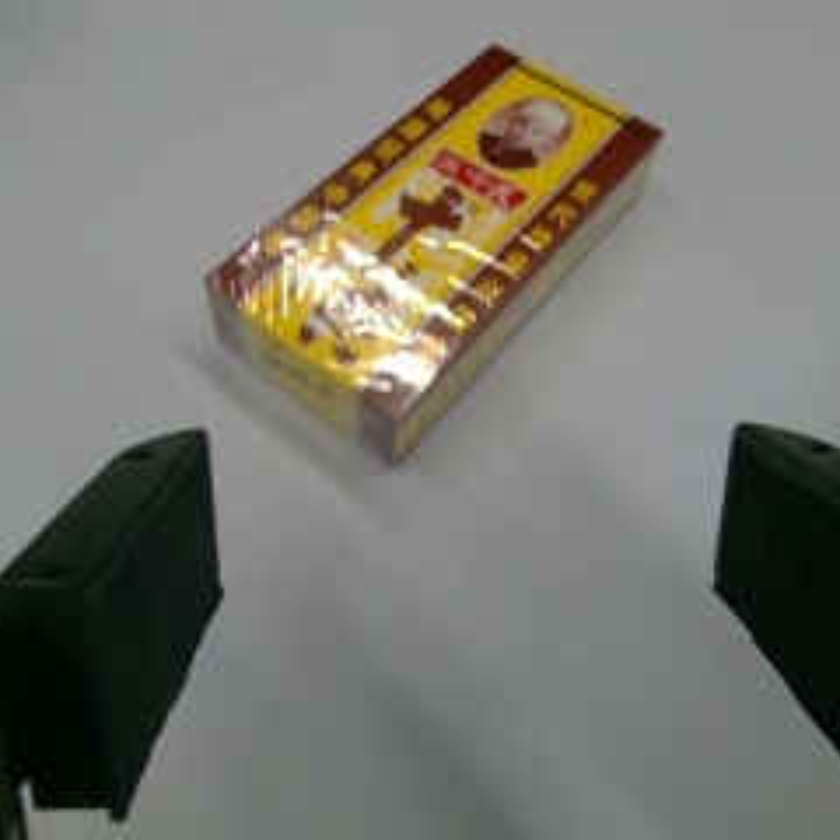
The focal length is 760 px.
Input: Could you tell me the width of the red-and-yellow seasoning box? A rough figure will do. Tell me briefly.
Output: Something like 60 mm.
